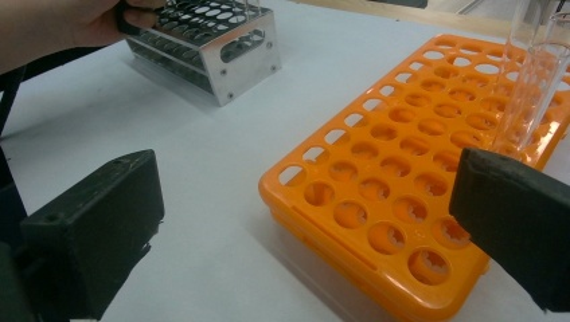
[INFO] depth to the surface at [140, 129] (inches): 13.0
[INFO] which nearer the surface at [55, 105] vs the surface at [348, 226]: surface at [348, 226]
[INFO] the surface at [506, 22] depth (from camera) (inches): 16.4
[INFO] Distance (the surface at [506, 22], the surface at [473, 161]) (inches): 18.8
[INFO] camera depth of the surface at [473, 161] (inches): 3.0
